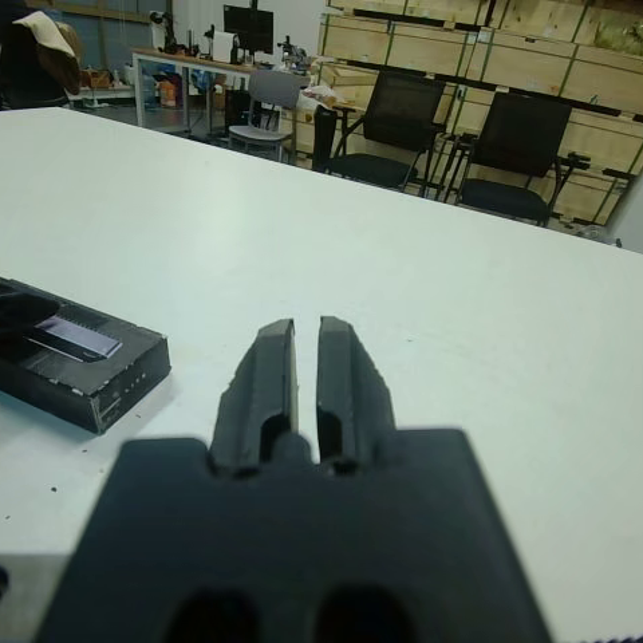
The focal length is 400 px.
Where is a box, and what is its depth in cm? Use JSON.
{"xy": [86, 362], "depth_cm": 19.1}
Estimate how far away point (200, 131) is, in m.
3.479
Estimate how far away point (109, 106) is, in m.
3.675
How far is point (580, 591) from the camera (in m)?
0.159
